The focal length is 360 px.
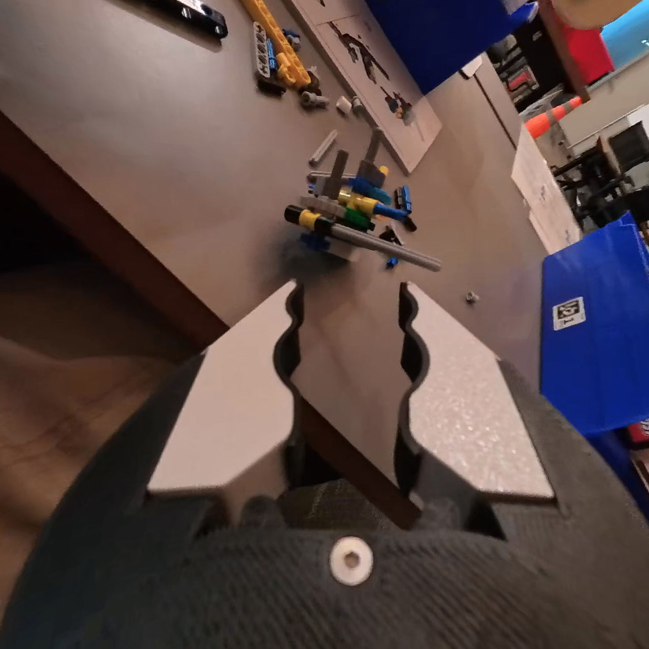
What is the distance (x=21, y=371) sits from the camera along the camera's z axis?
0.14m

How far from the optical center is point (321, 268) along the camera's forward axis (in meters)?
0.18

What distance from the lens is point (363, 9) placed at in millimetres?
303

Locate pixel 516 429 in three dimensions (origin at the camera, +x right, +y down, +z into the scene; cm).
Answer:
(4.0, 2.2, 7.1)

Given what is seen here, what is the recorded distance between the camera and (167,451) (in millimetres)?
73

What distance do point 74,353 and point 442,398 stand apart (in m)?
0.15

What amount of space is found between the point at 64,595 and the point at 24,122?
0.441 feet

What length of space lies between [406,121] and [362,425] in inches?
10.20

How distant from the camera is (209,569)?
0.05 metres

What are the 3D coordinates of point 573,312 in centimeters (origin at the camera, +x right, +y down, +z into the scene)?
(26.3, -1.3, 34.8)

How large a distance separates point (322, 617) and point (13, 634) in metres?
0.04

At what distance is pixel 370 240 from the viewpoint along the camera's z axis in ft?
0.48

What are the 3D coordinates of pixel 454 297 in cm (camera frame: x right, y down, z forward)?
(10.3, -2.1, 26.7)

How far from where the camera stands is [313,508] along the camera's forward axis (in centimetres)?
83.7

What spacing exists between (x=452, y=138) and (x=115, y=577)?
0.43 metres

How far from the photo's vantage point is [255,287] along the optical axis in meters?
0.16

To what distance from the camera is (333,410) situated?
0.16 m
